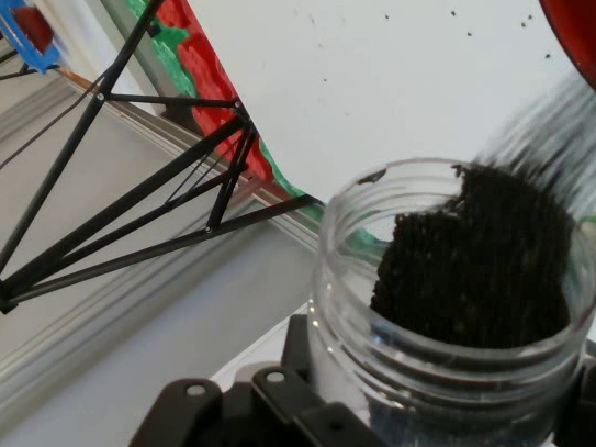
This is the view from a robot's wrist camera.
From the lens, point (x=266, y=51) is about 0.66 meters away.
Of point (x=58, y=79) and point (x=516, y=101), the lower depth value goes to point (x=516, y=101).
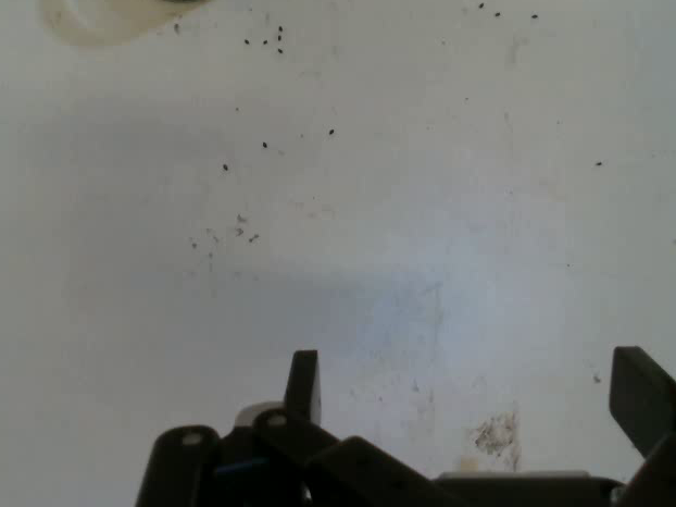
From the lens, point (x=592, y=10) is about 0.37 meters away.
